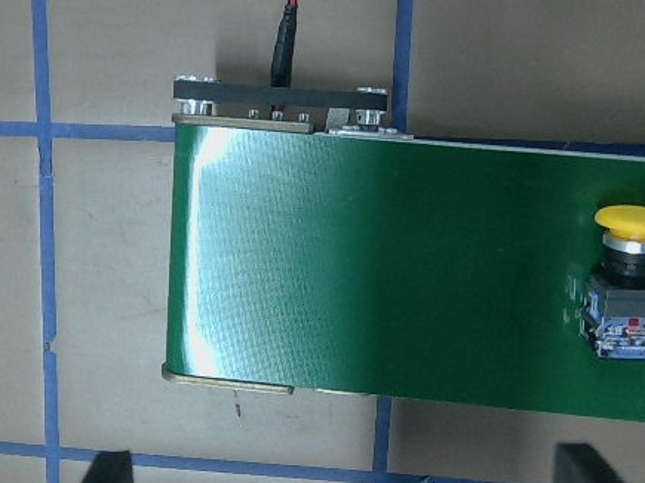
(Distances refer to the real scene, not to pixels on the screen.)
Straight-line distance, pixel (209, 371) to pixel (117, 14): 9.2 inches.
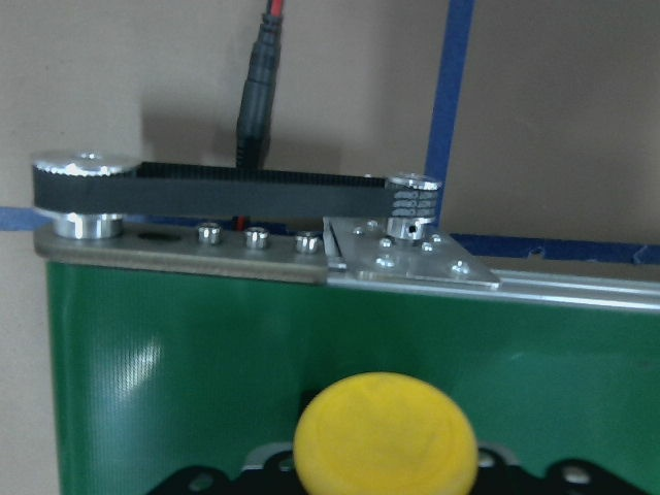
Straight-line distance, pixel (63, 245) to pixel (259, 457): 3.2 inches.
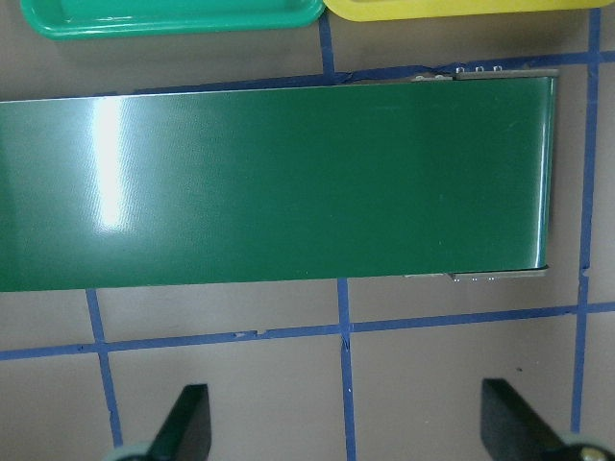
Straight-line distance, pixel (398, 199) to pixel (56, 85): 12.5 inches.
